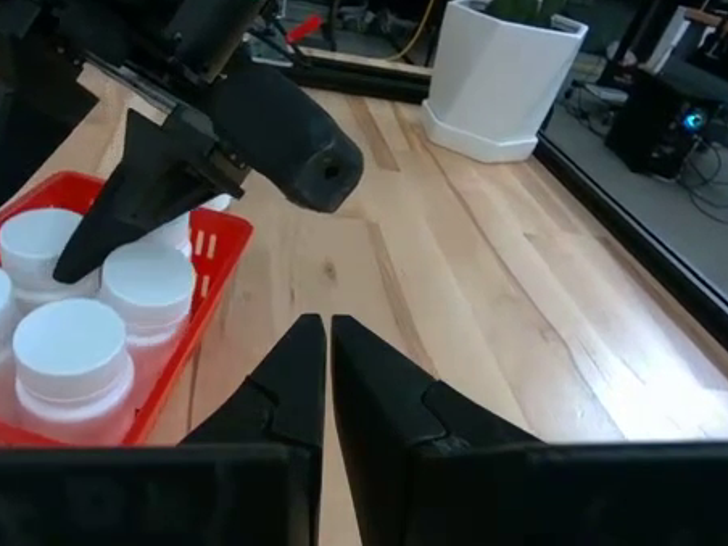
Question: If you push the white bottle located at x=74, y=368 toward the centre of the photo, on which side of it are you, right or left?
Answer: left

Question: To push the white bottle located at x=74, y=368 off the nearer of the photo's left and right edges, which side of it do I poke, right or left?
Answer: right

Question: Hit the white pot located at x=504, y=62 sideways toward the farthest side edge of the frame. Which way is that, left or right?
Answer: left

